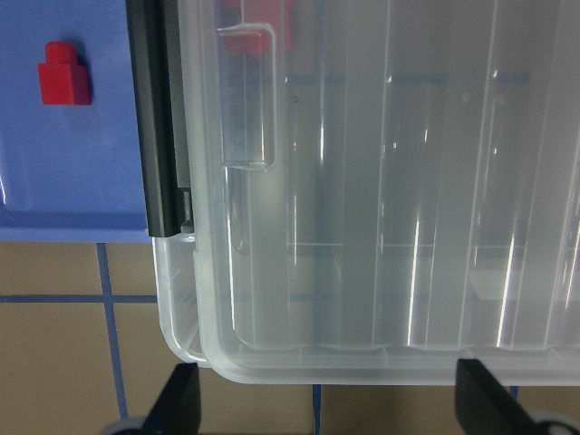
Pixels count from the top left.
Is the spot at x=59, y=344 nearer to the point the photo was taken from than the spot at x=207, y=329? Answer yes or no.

No.

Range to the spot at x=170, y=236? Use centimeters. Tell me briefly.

About 28.4 cm.

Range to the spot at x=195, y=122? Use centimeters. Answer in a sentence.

I'd say 25.5 cm.

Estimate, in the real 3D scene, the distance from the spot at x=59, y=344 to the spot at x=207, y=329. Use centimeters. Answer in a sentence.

It comes to 32.4 cm.

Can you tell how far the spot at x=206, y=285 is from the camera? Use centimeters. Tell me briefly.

About 28.0 cm.

